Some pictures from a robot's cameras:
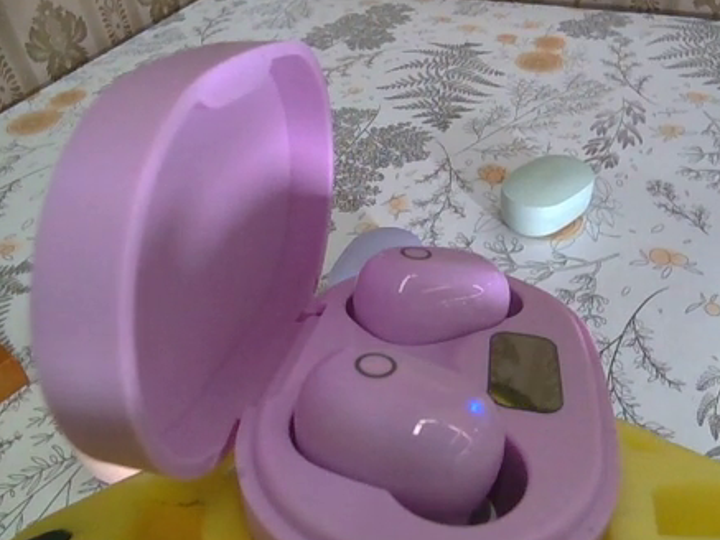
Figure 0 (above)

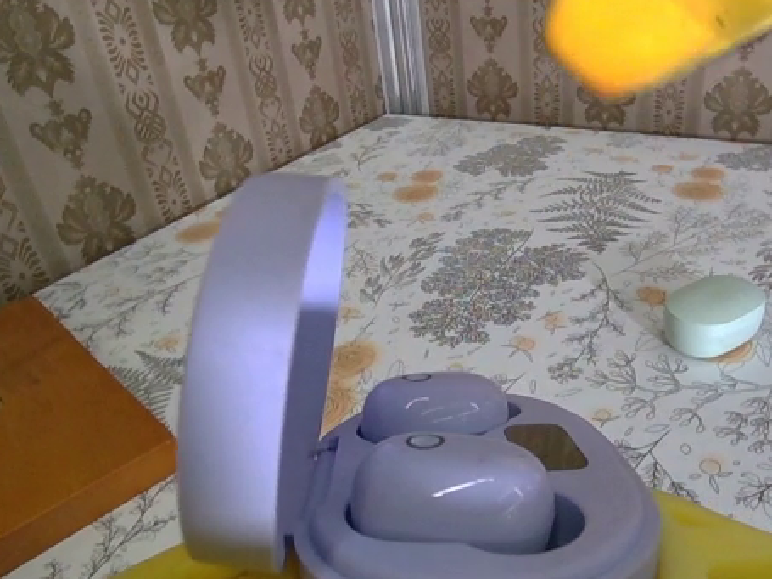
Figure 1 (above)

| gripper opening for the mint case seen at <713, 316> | 2.0 inches |
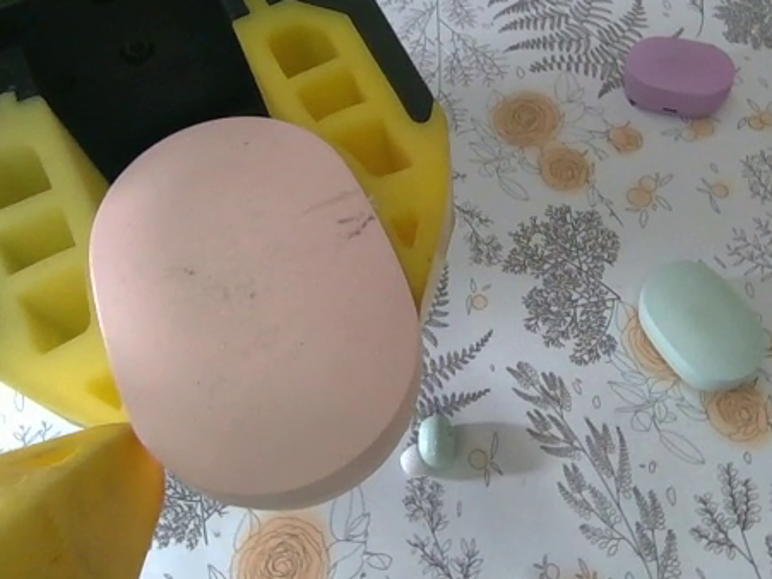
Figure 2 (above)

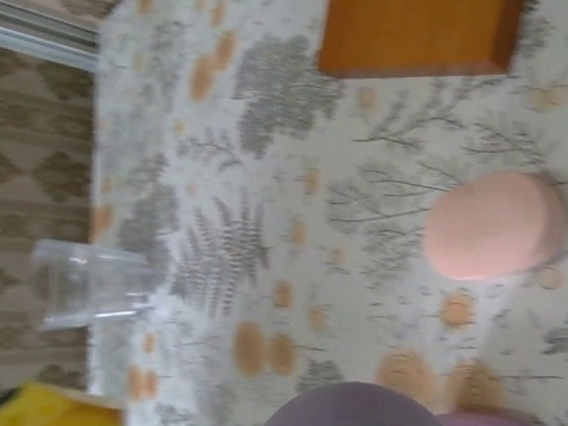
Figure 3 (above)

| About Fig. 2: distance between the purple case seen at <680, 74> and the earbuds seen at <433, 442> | 9.1 inches |
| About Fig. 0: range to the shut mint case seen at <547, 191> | 13.9 inches |
